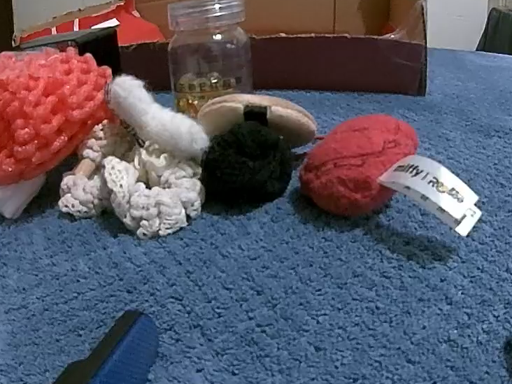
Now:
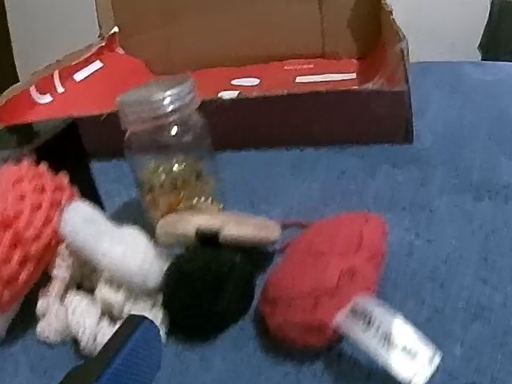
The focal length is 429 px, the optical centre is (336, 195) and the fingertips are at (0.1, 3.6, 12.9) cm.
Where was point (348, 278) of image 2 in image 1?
[392, 145]
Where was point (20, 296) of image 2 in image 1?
[49, 165]
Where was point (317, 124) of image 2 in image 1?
[338, 69]
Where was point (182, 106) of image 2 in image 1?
[231, 15]
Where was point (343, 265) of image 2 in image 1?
[387, 137]
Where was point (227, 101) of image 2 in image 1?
[257, 39]
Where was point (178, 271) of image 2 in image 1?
[223, 141]
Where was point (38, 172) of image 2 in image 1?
[82, 59]
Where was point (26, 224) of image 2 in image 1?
[71, 93]
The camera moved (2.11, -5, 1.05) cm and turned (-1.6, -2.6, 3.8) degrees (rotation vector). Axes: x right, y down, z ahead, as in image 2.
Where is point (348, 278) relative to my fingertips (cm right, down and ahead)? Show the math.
Same point in image 1: (392, 145)
Lens distortion: small
With the camera's turn undone = (392, 145) rotated by (1.6, 2.6, -3.8) degrees = (408, 128)
Parallax in y = 128 - 278 = -150 px
Pixels from centre = 128 - 195 = -67 px
Depth = (focal length × move down - pixels from centre × move ahead) / parallax = (429 × (-5) - (-67) × 1.05) / (-150) = (-2145 - (-70.35)) / (-150) = -2074.65 / (-150) = 13.8 cm
Right of the camera = (x - centre x) × depth / focal length = (348 - 336) × 13.8 / 429 = 0.4 cm
Down from the camera = (y - centre y) × depth / focal length = (278 - 195) × 13.8 / 429 = 2.7 cm
From the fingertips = (right, down, depth) - fingertips = (0.4, 2.7, 13.8) - (0.1, 3.6, 12.9) = (0.3, -0.9, 0.9) cm
Between the fingers? maybe
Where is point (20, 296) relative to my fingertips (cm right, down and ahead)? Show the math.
Same point in image 1: (49, 165)
Lens distortion: too large to triangulate
Estimated depth ≈ 13.8 cm
Right of the camera ≈ -13.0 cm
Down from the camera ≈ 4.2 cm
From the fingertips = (right, down, depth) - fingertips = (-13.0, 4.2, 13.8) - (0.1, 3.6, 12.9) = (-13.1, 0.6, 0.9) cm
Between the fingers? no
